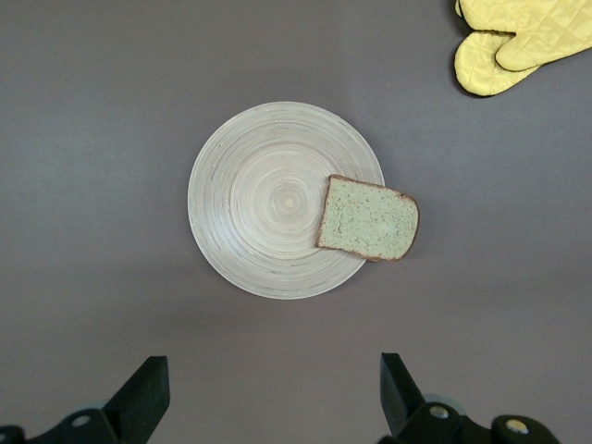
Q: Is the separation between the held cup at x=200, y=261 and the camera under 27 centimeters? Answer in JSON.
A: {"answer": null}
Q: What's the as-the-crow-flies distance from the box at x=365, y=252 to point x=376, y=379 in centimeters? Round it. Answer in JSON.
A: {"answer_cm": null}
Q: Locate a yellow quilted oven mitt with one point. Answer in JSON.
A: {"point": [519, 42]}
